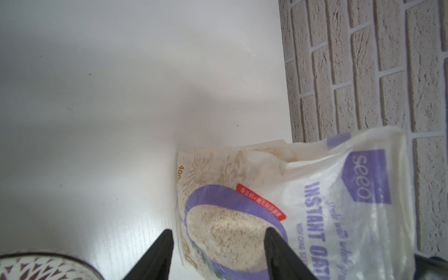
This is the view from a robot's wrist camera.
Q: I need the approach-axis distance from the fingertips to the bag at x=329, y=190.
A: Around 1.3 cm forward.
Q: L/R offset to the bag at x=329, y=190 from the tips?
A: Something like 6.8 cm to the right.
